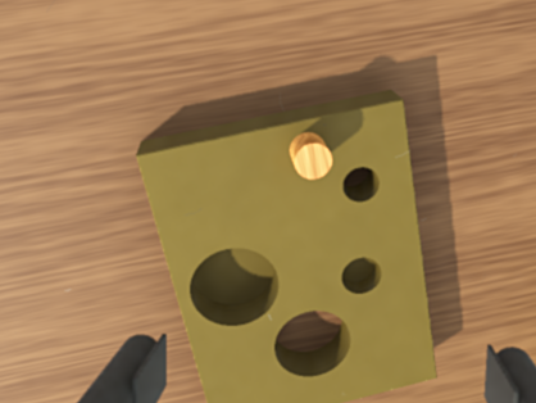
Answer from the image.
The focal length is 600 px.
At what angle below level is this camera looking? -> 66°
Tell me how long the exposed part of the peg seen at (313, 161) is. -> 1.5 centimetres
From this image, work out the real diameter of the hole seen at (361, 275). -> 1.9 centimetres
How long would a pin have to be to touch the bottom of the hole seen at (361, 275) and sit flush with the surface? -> 1.1 centimetres
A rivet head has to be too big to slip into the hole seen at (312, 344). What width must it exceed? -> 3.7 centimetres
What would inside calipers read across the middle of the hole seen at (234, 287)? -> 4.0 centimetres
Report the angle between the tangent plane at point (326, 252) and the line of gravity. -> 90°
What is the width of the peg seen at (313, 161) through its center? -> 1.5 centimetres
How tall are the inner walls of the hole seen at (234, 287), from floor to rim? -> 1.8 centimetres
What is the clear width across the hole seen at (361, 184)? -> 1.7 centimetres
